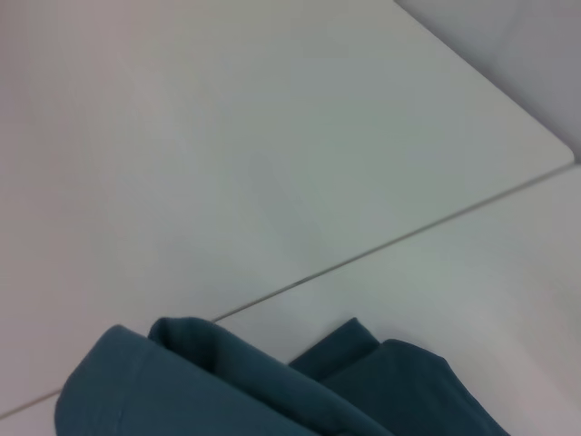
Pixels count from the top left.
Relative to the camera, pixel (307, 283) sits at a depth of 20 in.
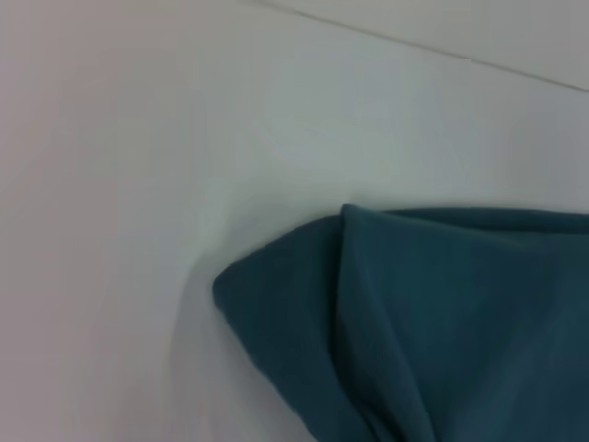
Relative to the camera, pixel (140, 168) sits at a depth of 10 in.
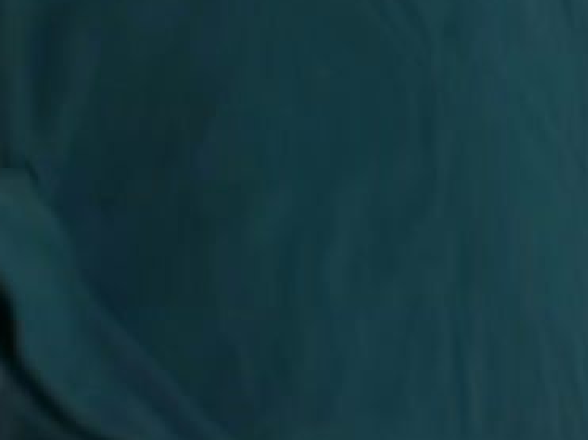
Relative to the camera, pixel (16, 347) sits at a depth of 11 in.
